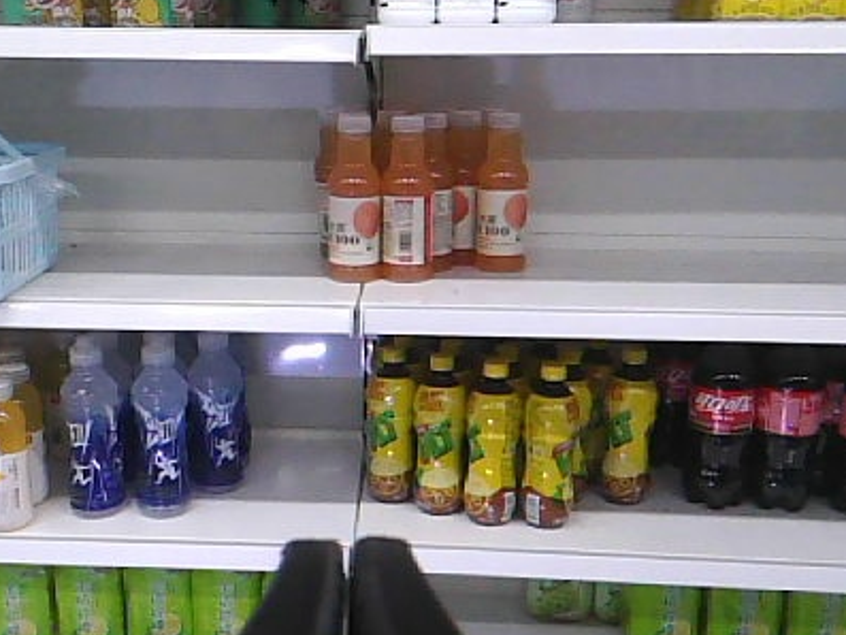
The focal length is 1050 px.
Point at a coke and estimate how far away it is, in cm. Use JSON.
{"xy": [725, 376], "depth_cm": 131.1}
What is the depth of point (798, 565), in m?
1.22
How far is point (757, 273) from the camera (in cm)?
130.6
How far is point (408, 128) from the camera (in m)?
1.24
